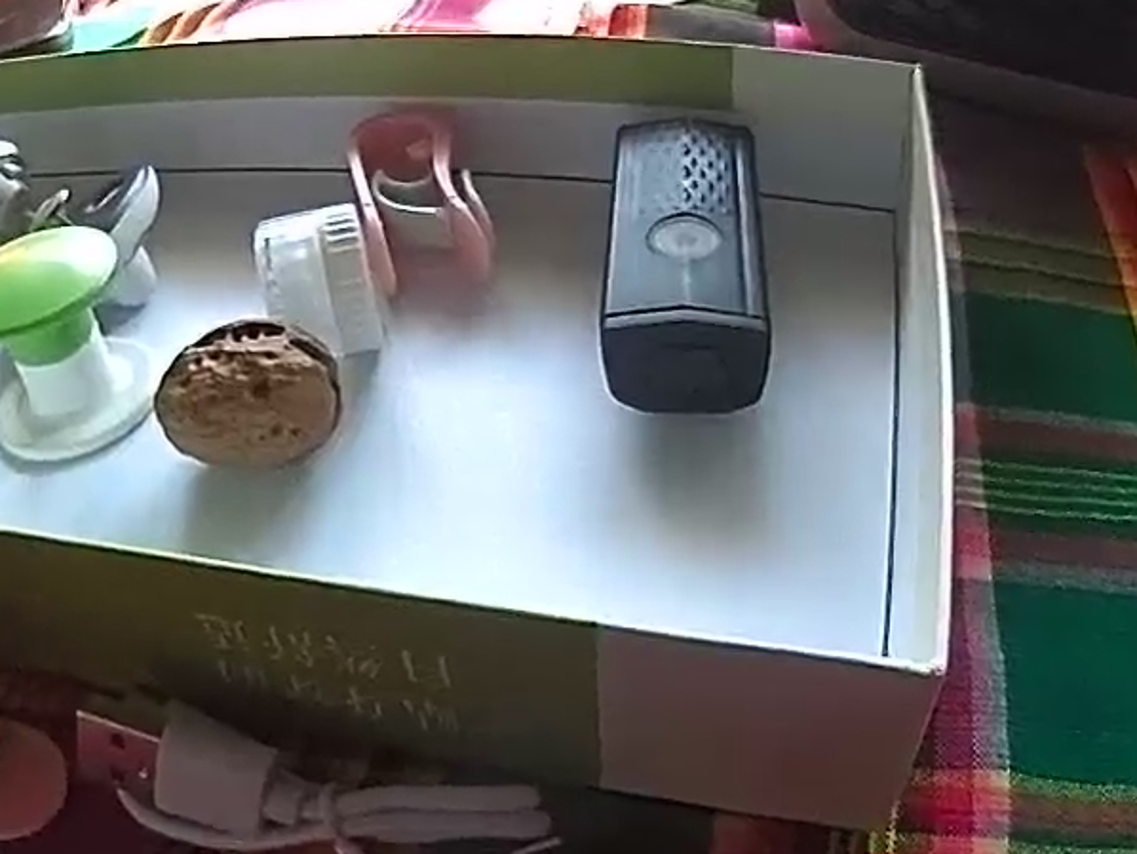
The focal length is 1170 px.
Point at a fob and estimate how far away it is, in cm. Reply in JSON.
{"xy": [687, 261], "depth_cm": 18.4}
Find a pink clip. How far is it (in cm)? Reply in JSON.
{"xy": [413, 200], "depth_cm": 22.2}
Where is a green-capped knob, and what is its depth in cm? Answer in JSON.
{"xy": [33, 295], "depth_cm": 18.5}
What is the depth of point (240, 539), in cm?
18.5
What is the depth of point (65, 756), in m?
0.16
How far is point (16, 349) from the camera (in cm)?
19.1
